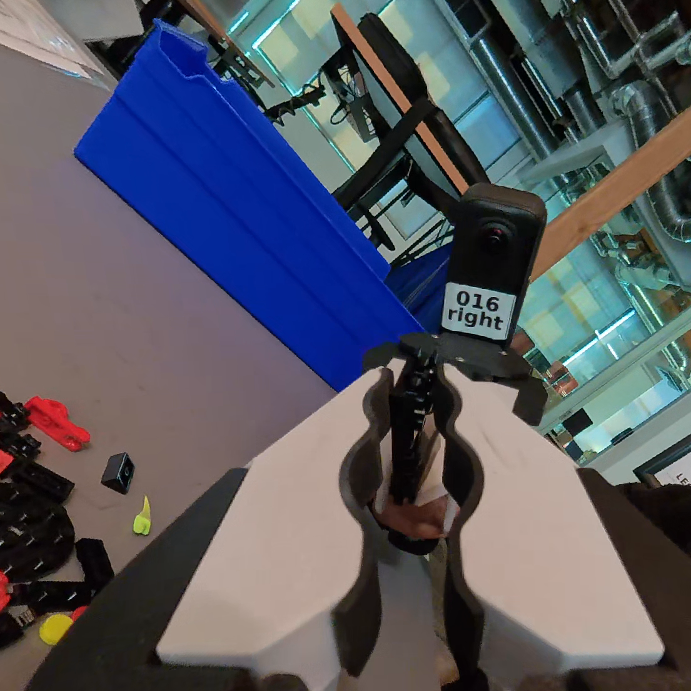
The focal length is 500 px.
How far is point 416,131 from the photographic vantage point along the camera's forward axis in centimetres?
161.9

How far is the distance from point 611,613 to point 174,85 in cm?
39.2

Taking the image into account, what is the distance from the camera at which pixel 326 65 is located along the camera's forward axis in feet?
5.979

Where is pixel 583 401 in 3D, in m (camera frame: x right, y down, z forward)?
(1.950, 0.474, 3.813)

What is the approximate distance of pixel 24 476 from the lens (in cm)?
16.9

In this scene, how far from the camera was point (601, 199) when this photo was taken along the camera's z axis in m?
2.688

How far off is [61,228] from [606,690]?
1.085 feet

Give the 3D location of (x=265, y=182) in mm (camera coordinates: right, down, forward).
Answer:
(-51, -110, 396)

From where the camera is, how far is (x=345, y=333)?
0.452m

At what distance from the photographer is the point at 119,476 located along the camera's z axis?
196 millimetres

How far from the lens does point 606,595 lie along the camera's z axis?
0.062 metres

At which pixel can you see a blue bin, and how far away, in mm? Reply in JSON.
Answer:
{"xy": [222, 210], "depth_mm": 406}

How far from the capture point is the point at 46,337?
234mm
